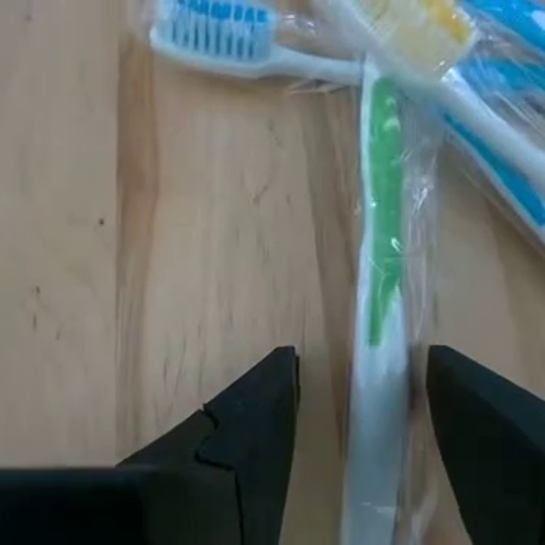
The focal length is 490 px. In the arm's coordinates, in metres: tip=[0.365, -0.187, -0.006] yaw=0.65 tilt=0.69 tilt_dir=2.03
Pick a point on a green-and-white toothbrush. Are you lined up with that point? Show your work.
Green-and-white toothbrush: at (383, 227)
Going straight down, the gripper lands at: (358, 362)
Offset right in the picture ≈ 0.004 m
Offset up in the picture ≈ 0.027 m
Picture right, in the arm's axes = (cos(yaw), sin(yaw)) = (cos(0.65), sin(0.65)) = (0.796, 0.605)
Picture up, in the arm's axes = (-sin(yaw), cos(yaw)) = (-0.605, 0.796)
Move = offset right * picture right + offset up * picture up = 0.004 * (0.796, 0.605) + 0.027 * (-0.605, 0.796) = (-0.013, 0.024) m
Goal = tip + move = (0.365, -0.187) + (-0.013, 0.024) = (0.352, -0.163) m
Length of the move = sqrt((-0.013)^2 + 0.024^2) = 0.027 m
Lined up (within 0.02 m)? 0.027 >= 0.02, so no
